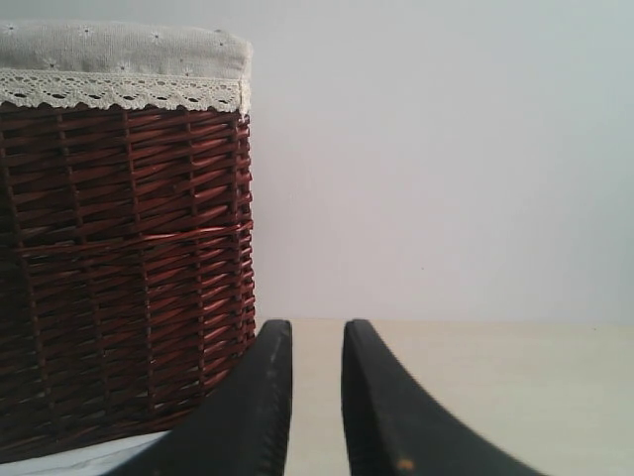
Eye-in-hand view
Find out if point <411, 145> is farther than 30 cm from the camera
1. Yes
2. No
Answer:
1. Yes
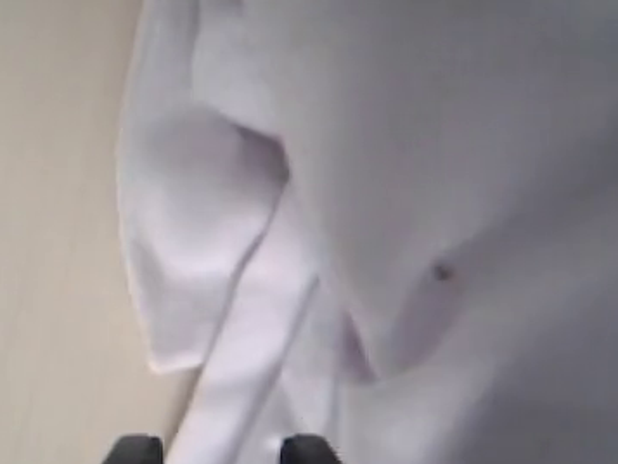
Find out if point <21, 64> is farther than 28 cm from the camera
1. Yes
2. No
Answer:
2. No
